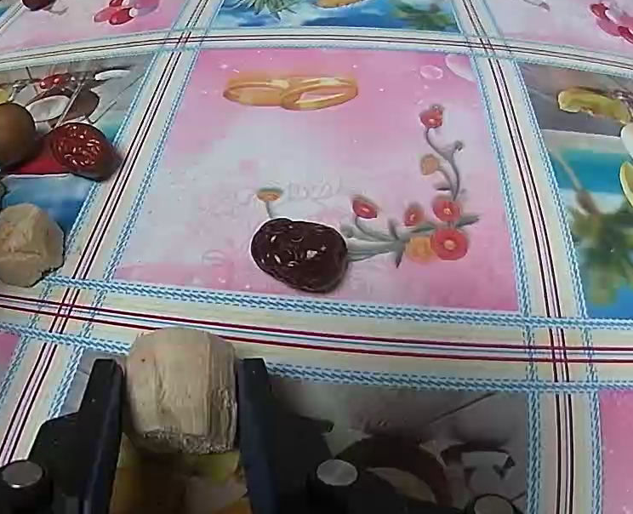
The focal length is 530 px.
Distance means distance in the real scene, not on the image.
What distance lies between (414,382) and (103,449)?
7.8 centimetres

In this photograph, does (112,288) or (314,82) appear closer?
(112,288)

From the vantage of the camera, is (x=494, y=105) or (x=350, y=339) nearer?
(x=350, y=339)

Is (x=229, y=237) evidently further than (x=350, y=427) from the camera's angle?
Yes

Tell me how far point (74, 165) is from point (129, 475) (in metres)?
0.112

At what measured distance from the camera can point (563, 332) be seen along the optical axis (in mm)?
137

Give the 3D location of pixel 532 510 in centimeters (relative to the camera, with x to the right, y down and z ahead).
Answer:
(5.6, 5.9, 10.9)

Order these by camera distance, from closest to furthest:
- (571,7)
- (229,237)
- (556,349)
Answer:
(556,349) → (229,237) → (571,7)

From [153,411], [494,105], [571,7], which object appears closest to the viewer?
[153,411]

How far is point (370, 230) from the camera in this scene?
0.160m

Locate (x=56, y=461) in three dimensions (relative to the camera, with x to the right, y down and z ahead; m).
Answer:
(-0.042, 0.036, 0.076)

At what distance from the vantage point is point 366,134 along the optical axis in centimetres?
18.7

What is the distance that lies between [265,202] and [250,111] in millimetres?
49

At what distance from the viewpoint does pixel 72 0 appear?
0.926 feet

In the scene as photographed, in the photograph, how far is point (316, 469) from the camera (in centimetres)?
8.2

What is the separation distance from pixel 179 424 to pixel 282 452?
0.027 meters

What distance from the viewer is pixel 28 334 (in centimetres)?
13.8

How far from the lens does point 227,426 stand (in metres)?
0.111

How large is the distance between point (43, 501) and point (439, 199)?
0.141m

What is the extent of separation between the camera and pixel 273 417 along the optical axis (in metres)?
0.099

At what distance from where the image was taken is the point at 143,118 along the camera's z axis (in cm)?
19.7

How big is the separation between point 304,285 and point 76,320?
0.067m

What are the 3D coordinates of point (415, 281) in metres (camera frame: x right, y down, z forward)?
(0.029, 0.007, 0.149)
